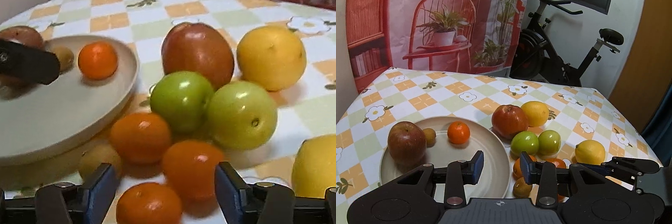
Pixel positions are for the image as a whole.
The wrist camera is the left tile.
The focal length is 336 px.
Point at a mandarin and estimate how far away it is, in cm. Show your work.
Location: (149, 211)
Endpoints: (115, 214), (182, 214)
Apparent size = 182 - 115 = 67 px
Physical size ≈ 3.5 cm
Distance = focal length * physical size / apparent size = 336 * 3.5 / 67 = 17.6 cm
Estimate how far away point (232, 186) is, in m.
0.112
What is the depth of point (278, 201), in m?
0.089
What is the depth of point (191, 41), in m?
0.268
